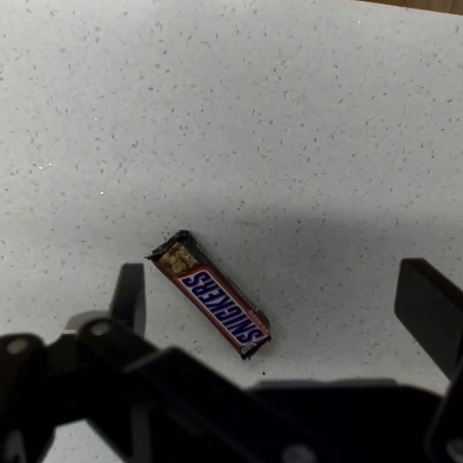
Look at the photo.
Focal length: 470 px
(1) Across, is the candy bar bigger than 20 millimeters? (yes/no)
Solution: Yes.
